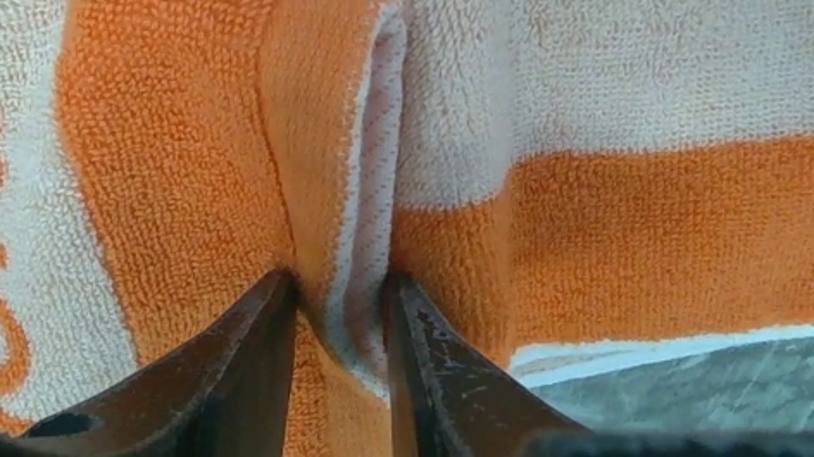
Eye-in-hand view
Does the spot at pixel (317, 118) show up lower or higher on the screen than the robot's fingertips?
Higher
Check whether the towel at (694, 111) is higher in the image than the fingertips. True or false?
True
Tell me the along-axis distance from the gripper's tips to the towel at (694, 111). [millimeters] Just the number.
24
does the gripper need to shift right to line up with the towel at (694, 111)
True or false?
True
